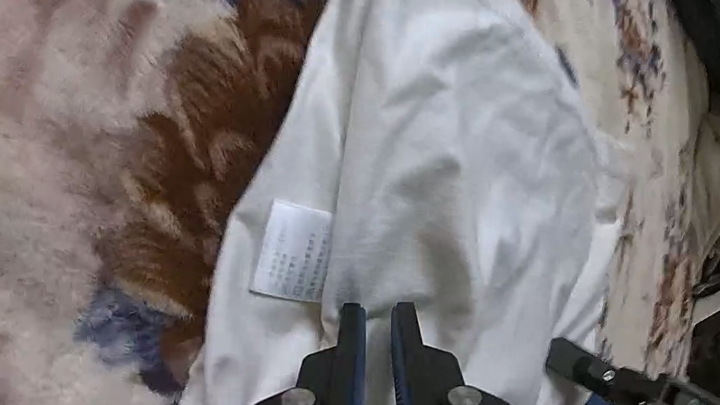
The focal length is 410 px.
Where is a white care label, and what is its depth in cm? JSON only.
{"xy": [293, 250], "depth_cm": 11.8}
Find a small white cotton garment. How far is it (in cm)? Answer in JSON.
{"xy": [438, 147], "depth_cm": 12.6}
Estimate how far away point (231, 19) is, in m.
0.117
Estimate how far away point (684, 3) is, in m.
0.470
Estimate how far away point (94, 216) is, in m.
0.097
